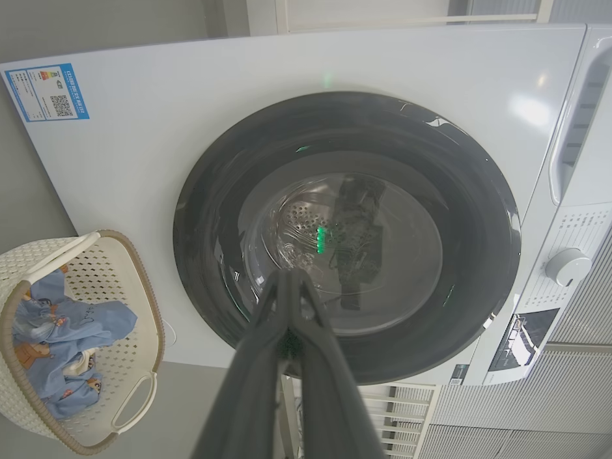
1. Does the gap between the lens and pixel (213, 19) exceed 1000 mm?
No
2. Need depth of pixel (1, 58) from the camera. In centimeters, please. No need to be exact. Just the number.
38
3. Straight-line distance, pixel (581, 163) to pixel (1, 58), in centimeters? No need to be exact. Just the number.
72
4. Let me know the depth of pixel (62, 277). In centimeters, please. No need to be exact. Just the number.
45
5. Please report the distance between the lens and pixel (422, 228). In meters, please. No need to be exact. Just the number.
0.45
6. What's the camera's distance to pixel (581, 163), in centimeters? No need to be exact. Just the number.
36
